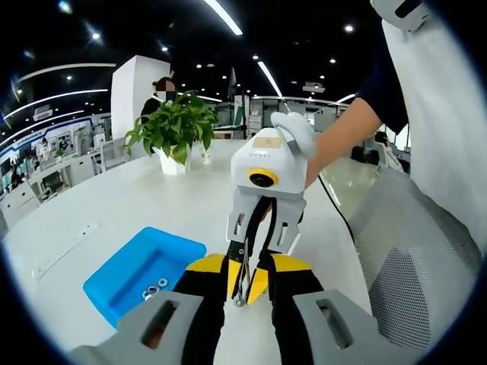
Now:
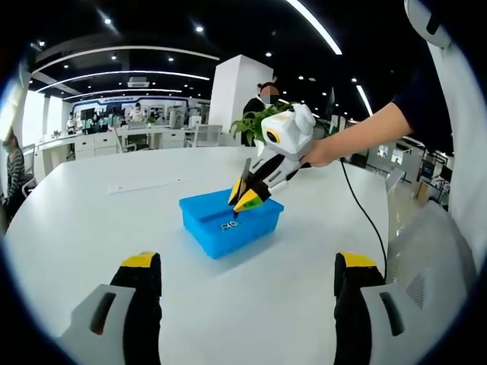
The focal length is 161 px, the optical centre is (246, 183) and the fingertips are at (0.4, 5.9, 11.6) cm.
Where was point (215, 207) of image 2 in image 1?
[132, 267]
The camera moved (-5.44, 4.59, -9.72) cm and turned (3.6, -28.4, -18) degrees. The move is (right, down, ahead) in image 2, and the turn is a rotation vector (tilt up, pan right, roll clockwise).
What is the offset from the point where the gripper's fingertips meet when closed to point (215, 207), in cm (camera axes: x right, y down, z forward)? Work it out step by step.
In image 1: (132, 267)
Lens distortion: too large to triangulate
Depth ≈ 33.3 cm
Right of the camera ≈ -6.5 cm
Down from the camera ≈ 5.3 cm
Offset = (right, down, depth) − fingertips = (-6.5, 5.3, 33.3) − (0.4, 5.9, 11.6) = (-6.9, -0.6, 21.7) cm
Between the fingers? no
